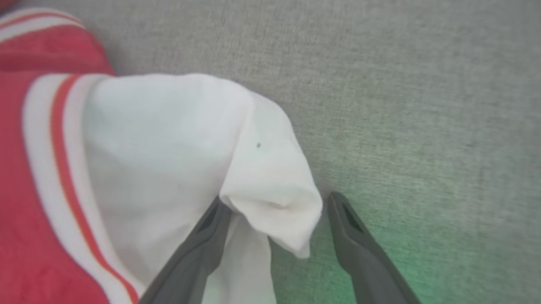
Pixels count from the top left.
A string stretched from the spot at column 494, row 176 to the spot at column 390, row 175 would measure 0.042 metres.
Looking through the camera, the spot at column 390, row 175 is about 0.100 metres away.
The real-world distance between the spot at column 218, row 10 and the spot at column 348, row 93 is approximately 0.083 metres.
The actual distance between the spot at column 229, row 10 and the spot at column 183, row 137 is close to 0.079 metres.
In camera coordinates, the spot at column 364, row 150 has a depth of 0.103 metres.
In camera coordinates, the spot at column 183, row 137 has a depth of 0.094 metres.
